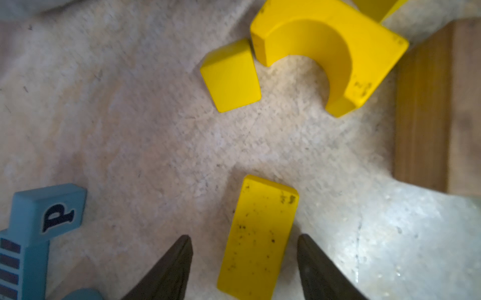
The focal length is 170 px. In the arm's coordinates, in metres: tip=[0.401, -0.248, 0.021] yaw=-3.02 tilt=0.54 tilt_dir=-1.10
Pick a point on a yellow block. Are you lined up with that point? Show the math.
Yellow block: at (268, 202)
Spot straight below the gripper: (243, 243)
Offset right in the picture ≈ 0.014 m
Offset up in the picture ≈ 0.023 m
Picture right, in the arm's axes = (cos(yaw), sin(yaw)) = (cos(-3.02), sin(-3.02)) = (-0.993, -0.121)
Picture up, in the arm's axes = (-sin(yaw), cos(yaw)) = (0.121, -0.993)
Move = offset right × picture right + offset up × picture up = 0.014 × (-0.993, -0.121) + 0.023 × (0.121, -0.993) = (-0.011, -0.025) m
Goal = tip + move = (0.401, -0.248) + (-0.011, -0.025) = (0.390, -0.273) m
Length of the move = √((-0.011)² + (-0.025)²) = 0.027 m
Lined up (within 0.02 m)? 0.027 ≥ 0.02, so no
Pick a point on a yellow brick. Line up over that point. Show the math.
Yellow brick: at (321, 30)
Spot straight below the gripper: (243, 243)
Offset right in the picture ≈ 0.039 m
Offset up in the picture ≈ 0.098 m
Picture right, in the arm's axes = (cos(yaw), sin(yaw)) = (cos(-3.02), sin(-3.02)) = (-0.993, -0.121)
Picture up, in the arm's axes = (-sin(yaw), cos(yaw)) = (0.121, -0.993)
Move = offset right × picture right + offset up × picture up = 0.039 × (-0.993, -0.121) + 0.098 × (0.121, -0.993) = (-0.027, -0.102) m
Goal = tip + move = (0.401, -0.248) + (-0.027, -0.102) = (0.374, -0.350) m
Length of the move = √((-0.027)² + (-0.102)²) = 0.106 m
Lined up before moving (within 0.02 m)? 0.106 ≥ 0.02, so no
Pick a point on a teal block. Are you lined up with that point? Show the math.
Teal block: at (47, 209)
Spot straight below the gripper: (243, 243)
Offset right in the picture ≈ -0.122 m
Offset up in the picture ≈ 0.016 m
Picture right, in the arm's axes = (cos(yaw), sin(yaw)) = (cos(-3.02), sin(-3.02)) = (-0.993, -0.121)
Picture up, in the arm's axes = (-sin(yaw), cos(yaw)) = (0.121, -0.993)
Move = offset right × picture right + offset up × picture up = -0.122 × (-0.993, -0.121) + 0.016 × (0.121, -0.993) = (0.123, -0.001) m
Goal = tip + move = (0.401, -0.248) + (0.123, -0.001) = (0.524, -0.249) m
Length of the move = √(0.123² + (-0.001)²) = 0.123 m
Lined up (within 0.02 m)? 0.123 ≥ 0.02, so no
